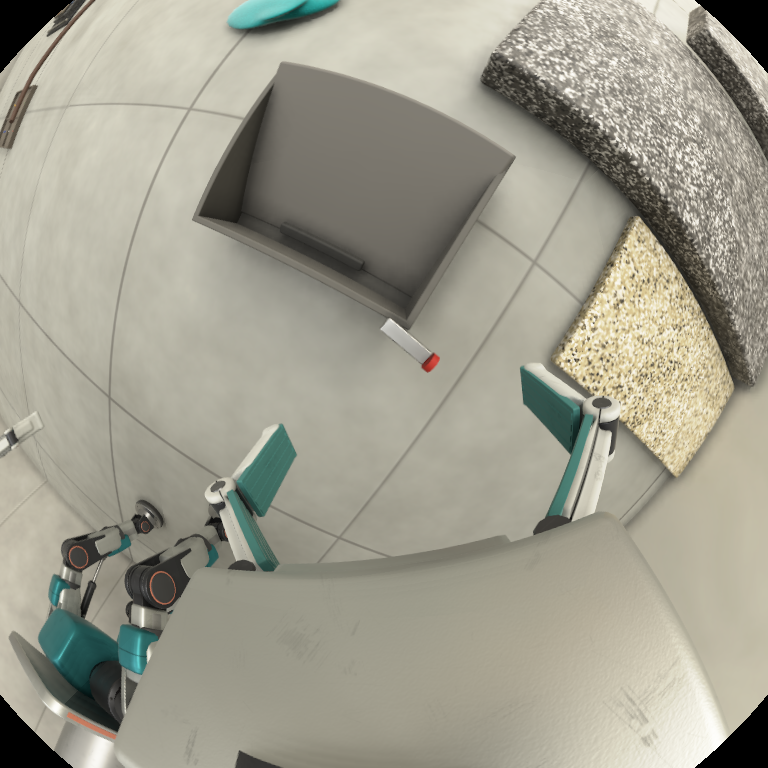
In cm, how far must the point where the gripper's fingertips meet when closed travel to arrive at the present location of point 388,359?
24.1

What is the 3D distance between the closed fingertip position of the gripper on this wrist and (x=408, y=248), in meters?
0.226

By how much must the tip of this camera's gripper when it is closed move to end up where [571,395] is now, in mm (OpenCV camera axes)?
(71, -13, -60)

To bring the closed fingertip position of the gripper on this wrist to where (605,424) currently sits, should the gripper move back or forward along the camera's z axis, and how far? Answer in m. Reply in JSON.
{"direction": "back", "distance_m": 0.079}

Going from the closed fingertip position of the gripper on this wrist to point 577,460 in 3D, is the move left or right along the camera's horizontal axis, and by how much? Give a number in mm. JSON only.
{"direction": "right", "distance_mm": 51}

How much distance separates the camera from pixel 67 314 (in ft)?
1.296

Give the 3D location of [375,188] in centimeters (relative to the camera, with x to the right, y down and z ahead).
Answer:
(-0.9, -21.0, 27.2)

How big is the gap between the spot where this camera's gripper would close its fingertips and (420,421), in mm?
275

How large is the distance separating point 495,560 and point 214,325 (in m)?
0.468

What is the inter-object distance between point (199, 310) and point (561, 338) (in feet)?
1.800

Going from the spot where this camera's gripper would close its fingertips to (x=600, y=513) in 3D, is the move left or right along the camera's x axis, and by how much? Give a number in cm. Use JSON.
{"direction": "right", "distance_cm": 3.0}

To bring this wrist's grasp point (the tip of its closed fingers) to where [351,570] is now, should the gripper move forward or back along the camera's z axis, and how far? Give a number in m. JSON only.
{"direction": "back", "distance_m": 0.121}

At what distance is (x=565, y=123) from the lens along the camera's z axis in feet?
0.759

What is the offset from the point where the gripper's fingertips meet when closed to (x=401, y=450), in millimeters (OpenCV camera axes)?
(17, 87, 289)

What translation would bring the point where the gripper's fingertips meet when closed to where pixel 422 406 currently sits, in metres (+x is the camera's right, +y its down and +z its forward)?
(0.046, 0.015, 0.259)

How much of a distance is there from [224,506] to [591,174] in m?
0.550

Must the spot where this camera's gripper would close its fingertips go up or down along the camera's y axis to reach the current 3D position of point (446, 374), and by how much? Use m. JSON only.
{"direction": "up", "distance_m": 0.031}

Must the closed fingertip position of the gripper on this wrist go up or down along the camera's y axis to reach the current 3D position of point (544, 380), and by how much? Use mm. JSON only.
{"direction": "up", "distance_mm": 19}

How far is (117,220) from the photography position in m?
0.328

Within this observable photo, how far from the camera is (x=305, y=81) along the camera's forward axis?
18.8 centimetres
